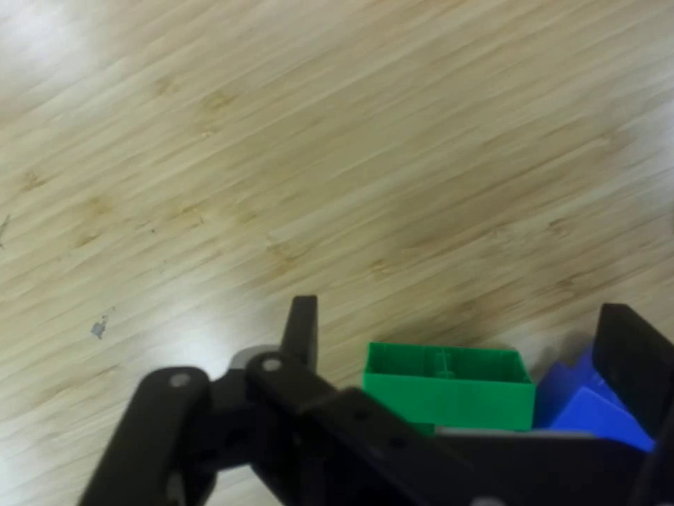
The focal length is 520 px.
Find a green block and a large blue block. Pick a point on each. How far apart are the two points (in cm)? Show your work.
Green block: at (450, 387), depth ≈ 17.7 cm
Large blue block: at (578, 405), depth ≈ 18.0 cm
Difference across the image ≈ 4.6 cm
Depth difference = 18.0 − 17.7 = 0.3 cm
Distance = √(difference across the image² + depth difference²) = √(4.6² + 0.3²) = 4.6 cm
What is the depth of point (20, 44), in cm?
21.4
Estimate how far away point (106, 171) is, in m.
0.22
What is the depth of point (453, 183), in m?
0.21
